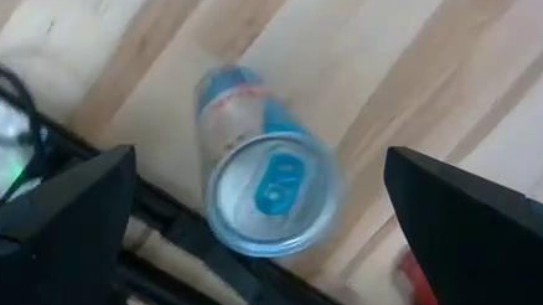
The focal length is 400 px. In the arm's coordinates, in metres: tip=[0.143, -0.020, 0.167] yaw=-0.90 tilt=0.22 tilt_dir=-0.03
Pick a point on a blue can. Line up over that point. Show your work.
Blue can: at (264, 171)
Where the gripper would land: (220, 103)
Offset right in the picture ≈ 0.011 m
Offset up in the picture ≈ -0.017 m
Picture right, in the arm's axes = (cos(yaw), sin(yaw)) = (cos(-0.90), sin(-0.90)) = (0.622, -0.783)
Picture up, in the arm's axes = (-sin(yaw), cos(yaw)) = (0.783, 0.622)
Move = offset right · picture right + offset up · picture up = 0.011 · (0.622, -0.783) + (-0.017) · (0.783, 0.622) = (-0.006, -0.019) m
New position = tip + move = (0.143, -0.020) + (-0.006, -0.019) = (0.137, -0.039) m
Distance to move = √((-0.006)² + (-0.019)²) = 0.01992 m
Already lined up (within 0.02 m)? 0.01992 < 0.02, so yes
